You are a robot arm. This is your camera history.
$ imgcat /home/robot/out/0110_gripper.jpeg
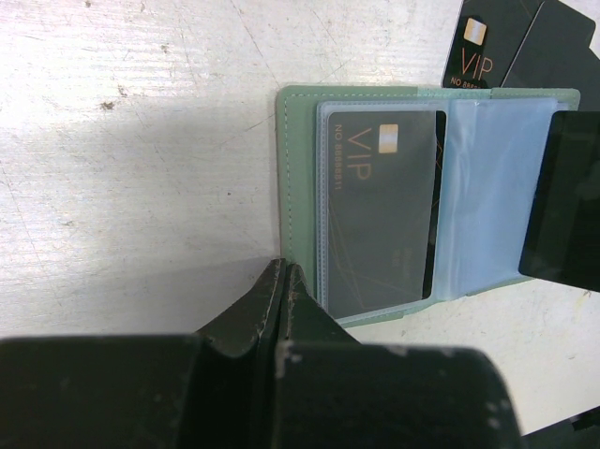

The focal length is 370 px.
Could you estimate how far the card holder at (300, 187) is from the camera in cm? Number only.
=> 14.2
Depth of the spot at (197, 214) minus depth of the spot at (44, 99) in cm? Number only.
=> 2.6
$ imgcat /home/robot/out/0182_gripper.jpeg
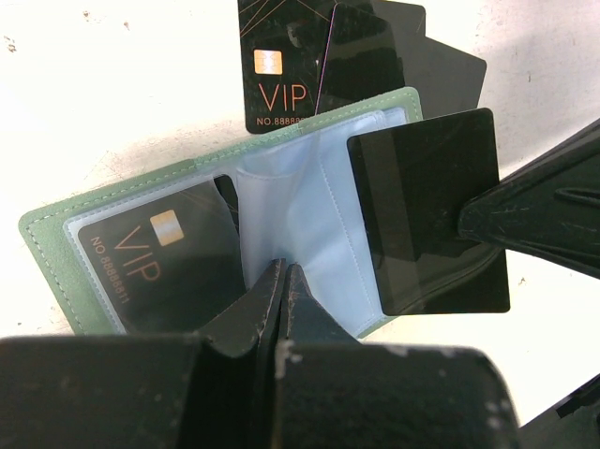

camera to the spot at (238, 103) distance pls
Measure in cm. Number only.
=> 13.8
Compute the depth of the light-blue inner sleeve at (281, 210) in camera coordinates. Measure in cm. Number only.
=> 14.5
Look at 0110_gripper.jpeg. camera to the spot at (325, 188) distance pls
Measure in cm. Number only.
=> 14.3
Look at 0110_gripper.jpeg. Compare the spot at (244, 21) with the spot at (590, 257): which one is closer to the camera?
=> spot at (244, 21)
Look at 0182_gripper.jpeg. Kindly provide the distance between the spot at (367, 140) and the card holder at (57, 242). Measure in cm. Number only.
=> 11.8
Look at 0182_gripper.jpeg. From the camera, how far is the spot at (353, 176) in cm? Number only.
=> 15.3
